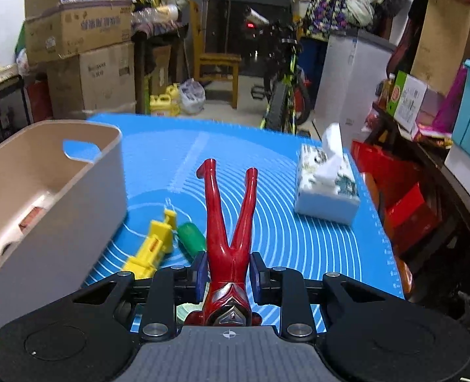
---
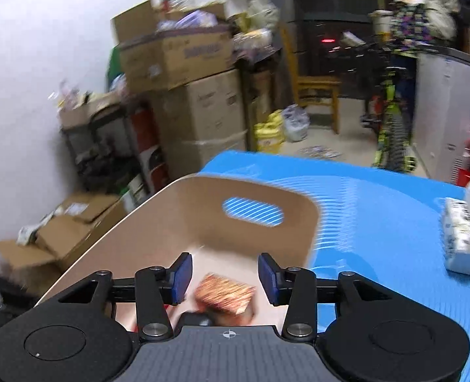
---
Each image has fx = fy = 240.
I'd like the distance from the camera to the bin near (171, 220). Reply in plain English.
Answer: Close to 12.5 inches.
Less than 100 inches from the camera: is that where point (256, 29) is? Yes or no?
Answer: Yes
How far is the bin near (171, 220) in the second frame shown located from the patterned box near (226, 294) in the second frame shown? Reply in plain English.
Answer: That's roughly 5.2 inches.
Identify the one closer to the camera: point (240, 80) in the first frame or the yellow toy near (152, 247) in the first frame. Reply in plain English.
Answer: Pretty sure it's the yellow toy near (152, 247) in the first frame.
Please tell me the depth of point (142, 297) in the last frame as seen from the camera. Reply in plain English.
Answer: Estimated at 2.8 inches.
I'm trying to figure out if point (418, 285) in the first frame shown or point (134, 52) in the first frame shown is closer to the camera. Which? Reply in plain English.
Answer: Point (418, 285) in the first frame shown, by the look of it.
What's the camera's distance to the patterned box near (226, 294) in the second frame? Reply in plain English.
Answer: Approximately 9.0 inches.
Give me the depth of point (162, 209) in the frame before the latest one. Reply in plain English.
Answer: I'd say 12.6 inches.
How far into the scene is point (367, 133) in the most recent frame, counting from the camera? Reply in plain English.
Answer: Maybe 70.0 inches.
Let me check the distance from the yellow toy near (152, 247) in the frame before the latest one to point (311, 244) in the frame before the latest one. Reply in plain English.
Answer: That's roughly 7.5 inches.
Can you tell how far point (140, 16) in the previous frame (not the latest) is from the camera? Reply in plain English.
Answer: 37.4 inches from the camera.
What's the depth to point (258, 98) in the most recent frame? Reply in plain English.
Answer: The camera is 58.0 inches from point (258, 98) in the most recent frame.
